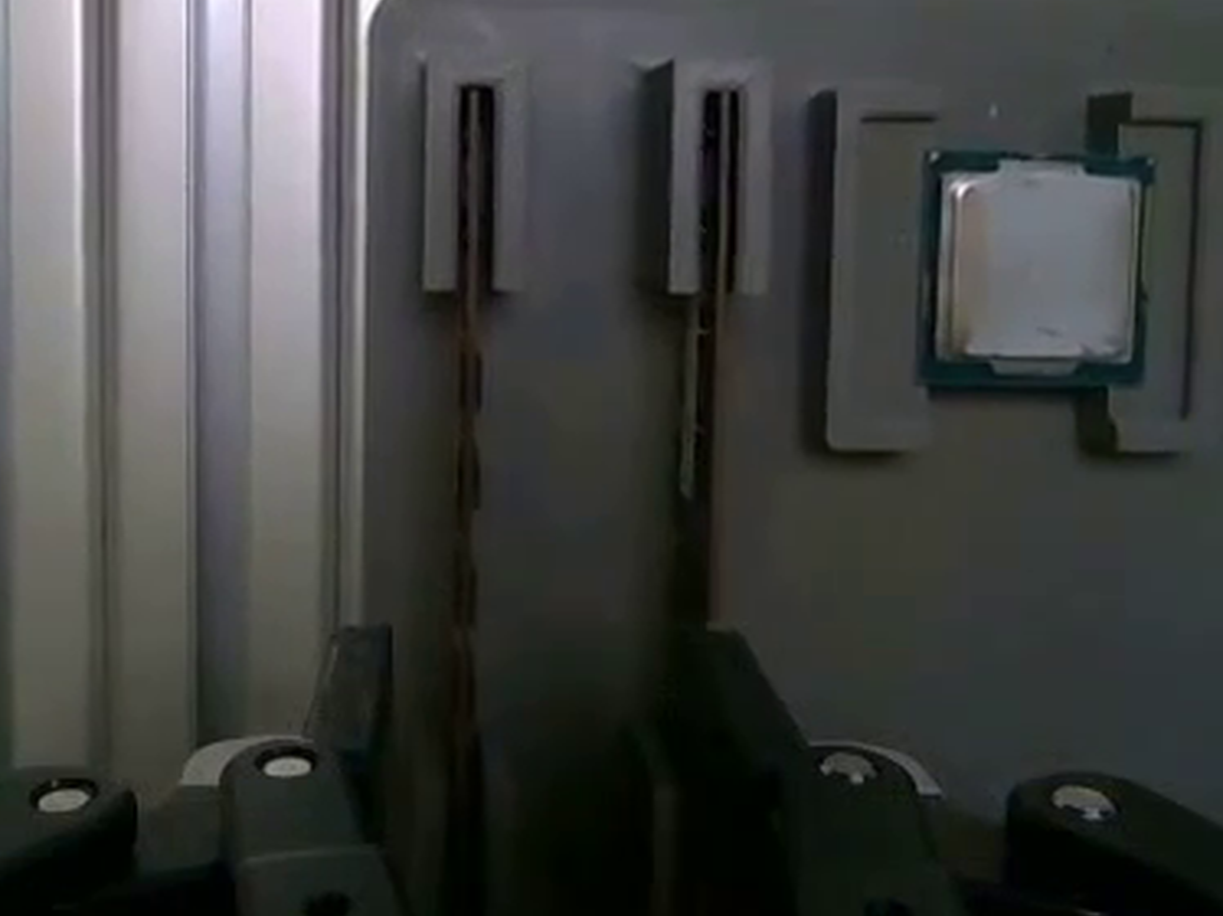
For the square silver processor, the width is 32 millimetres.
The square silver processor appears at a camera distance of 201 millimetres.
